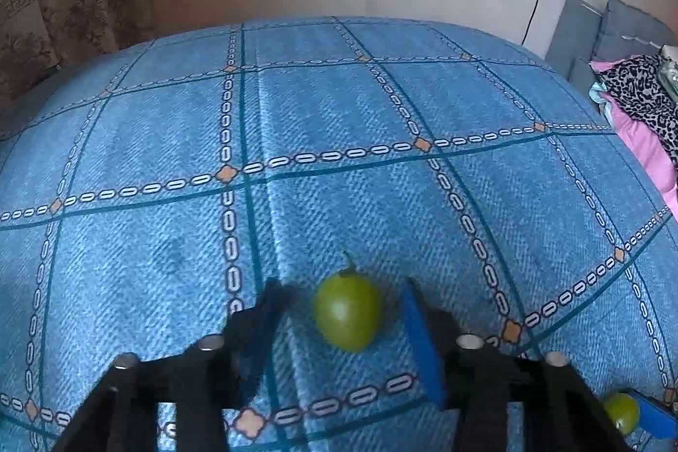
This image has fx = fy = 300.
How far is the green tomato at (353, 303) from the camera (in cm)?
11.4
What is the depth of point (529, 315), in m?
0.128
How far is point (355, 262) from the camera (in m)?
0.141
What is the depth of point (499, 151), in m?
0.198
